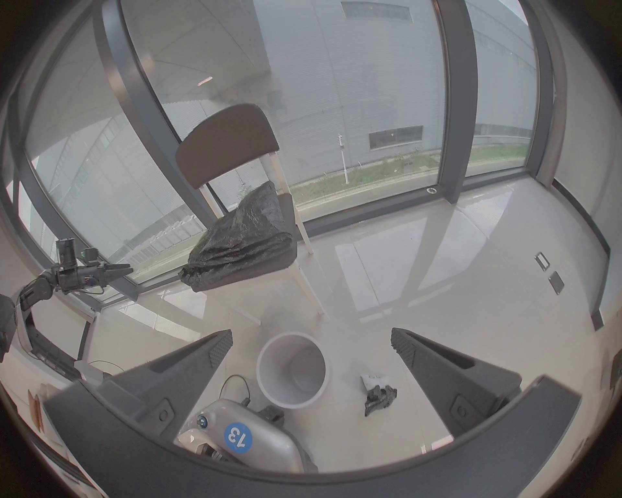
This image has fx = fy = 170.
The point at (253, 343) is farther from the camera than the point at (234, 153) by 8.5 inches.
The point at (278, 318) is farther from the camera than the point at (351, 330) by 4.8 inches.
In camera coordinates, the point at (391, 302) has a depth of 27.1 inches.
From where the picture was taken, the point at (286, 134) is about 27.3 inches away.
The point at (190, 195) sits 25.4 inches from the camera.
